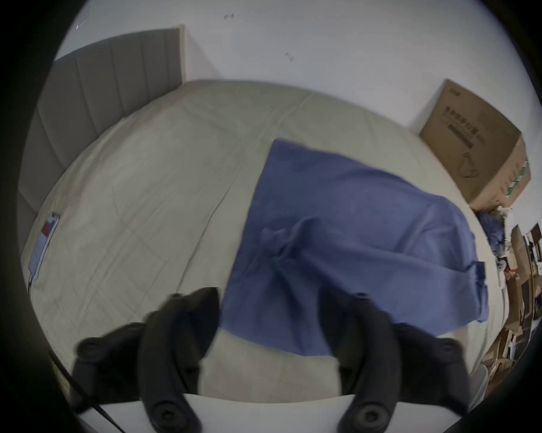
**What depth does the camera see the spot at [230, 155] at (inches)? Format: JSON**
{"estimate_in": 11.1}

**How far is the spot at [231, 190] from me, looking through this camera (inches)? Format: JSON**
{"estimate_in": 9.3}

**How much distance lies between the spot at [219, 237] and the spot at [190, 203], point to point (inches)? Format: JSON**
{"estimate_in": 2.7}

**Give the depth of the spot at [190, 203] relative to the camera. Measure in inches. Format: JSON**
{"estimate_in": 8.4}

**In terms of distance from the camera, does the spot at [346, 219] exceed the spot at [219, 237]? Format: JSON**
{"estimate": true}

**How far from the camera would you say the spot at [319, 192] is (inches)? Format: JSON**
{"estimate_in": 10.1}

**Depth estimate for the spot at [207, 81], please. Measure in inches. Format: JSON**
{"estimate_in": 25.6}

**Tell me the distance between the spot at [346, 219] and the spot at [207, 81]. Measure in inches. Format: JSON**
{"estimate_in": 36.8}

